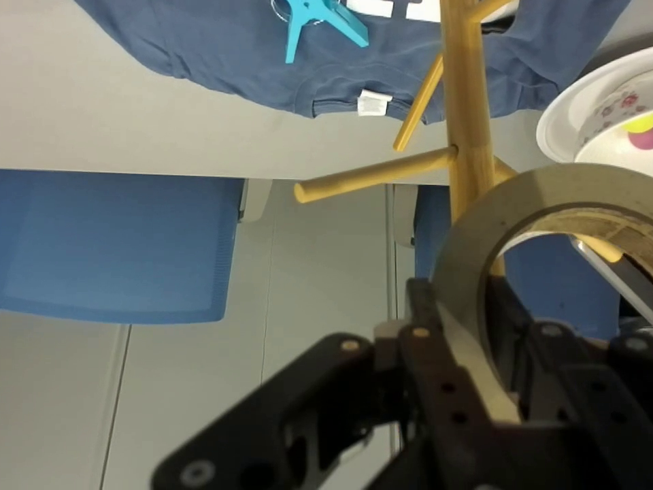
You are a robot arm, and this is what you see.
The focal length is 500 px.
1. Which is closer: the spot at (265, 269), the spot at (171, 239)? Reply in plain English.
Measured from the camera, the closer of the spot at (265, 269) and the spot at (171, 239) is the spot at (171, 239).
2. What distance separates the spot at (79, 194) from the camera? Reply in plain English.
The camera is separated from the spot at (79, 194) by 0.99 metres.
3. What's the straight distance from the tape at (605, 184) over to the spot at (402, 90)? Reply in plain English.
From the tape at (605, 184) to the spot at (402, 90) it is 0.42 metres.
4. If I'm looking through this camera, how far away is the tape at (605, 184)? Reply in plain English.
From the look of it, the tape at (605, 184) is 0.16 metres from the camera.
5. Estimate the distance between the camera and the spot at (5, 361). Reply in plain English.
From the look of it, the spot at (5, 361) is 1.75 metres from the camera.
6. farther from camera: the spot at (402, 90) than the spot at (164, 360)? (Y/N)
N
7. From the camera, how far is the spot at (88, 469)? Reply in plain English.
The spot at (88, 469) appears at a camera distance of 1.62 metres.
